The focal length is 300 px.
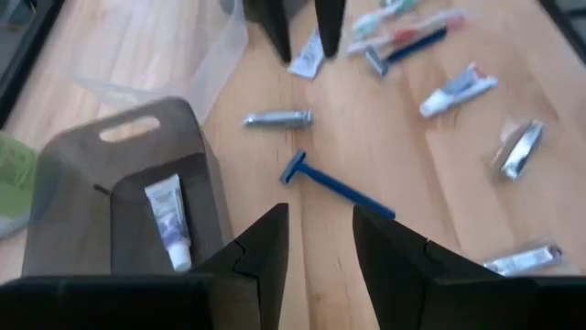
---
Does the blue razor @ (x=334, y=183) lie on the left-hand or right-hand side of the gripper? right
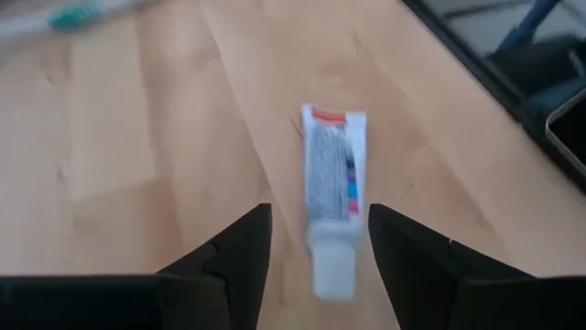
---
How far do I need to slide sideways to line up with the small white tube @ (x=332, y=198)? 0.7 cm to the right
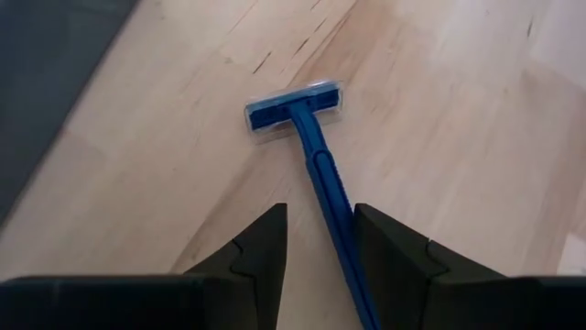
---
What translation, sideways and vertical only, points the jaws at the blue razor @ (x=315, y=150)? 0.3 cm to the left, 2.6 cm up
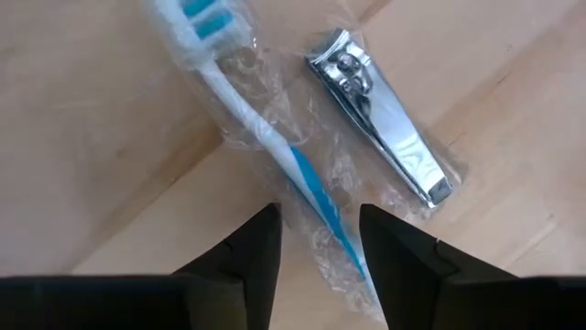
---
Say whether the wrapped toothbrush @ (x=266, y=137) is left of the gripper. yes
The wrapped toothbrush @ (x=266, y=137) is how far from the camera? 9.3 cm
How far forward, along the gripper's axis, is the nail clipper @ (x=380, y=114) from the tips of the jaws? 0.6 cm
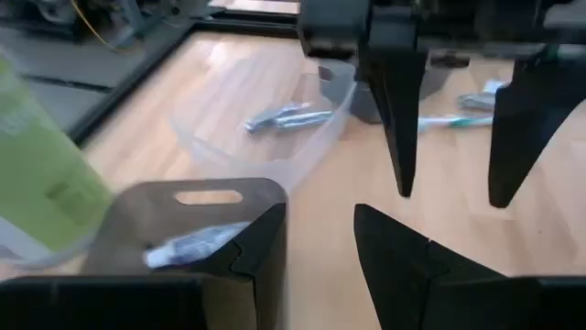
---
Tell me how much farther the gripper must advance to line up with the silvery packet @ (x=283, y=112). 31.4 cm
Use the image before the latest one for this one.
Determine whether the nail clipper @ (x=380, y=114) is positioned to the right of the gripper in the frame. yes
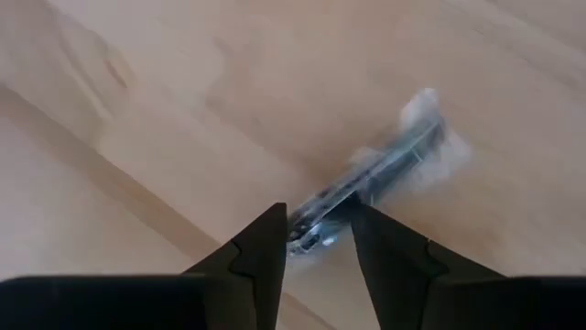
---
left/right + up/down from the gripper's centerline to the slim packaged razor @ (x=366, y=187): 1.5 cm to the right, 1.3 cm up
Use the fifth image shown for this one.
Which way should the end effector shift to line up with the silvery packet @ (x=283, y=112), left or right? left
